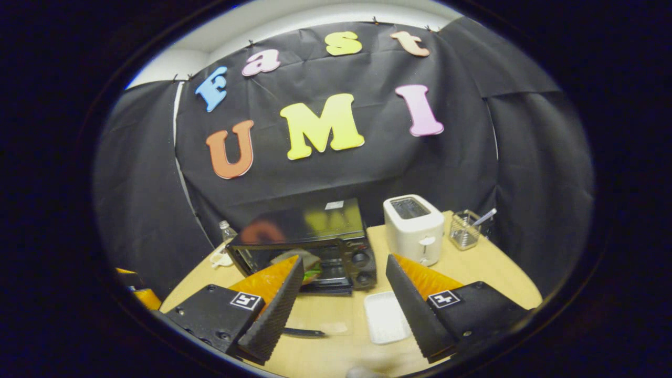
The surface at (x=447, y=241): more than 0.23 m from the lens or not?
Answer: yes
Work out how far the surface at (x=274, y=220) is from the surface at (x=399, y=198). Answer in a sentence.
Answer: The direct distance between the surface at (x=274, y=220) and the surface at (x=399, y=198) works out to 0.378 m.
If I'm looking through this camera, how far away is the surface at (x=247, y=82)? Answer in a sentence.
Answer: Relative to the camera, the surface at (x=247, y=82) sits at a depth of 0.611 m.
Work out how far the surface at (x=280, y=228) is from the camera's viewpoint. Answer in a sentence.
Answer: The scene depth at the surface at (x=280, y=228) is 0.375 m.
